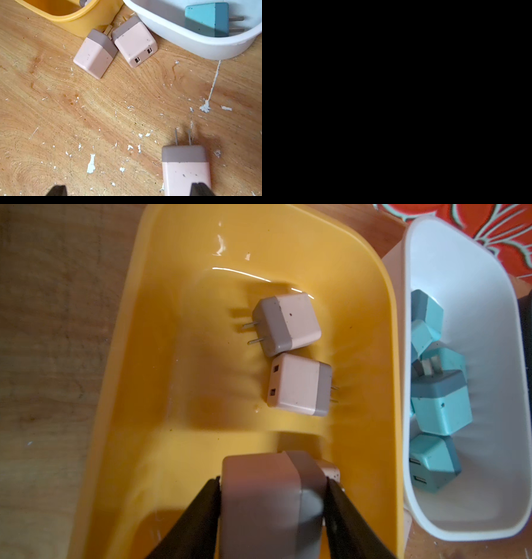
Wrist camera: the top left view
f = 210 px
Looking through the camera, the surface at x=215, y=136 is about 22 cm away.
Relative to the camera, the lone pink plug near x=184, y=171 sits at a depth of 20 cm.
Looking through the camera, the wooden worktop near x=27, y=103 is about 30 cm away.
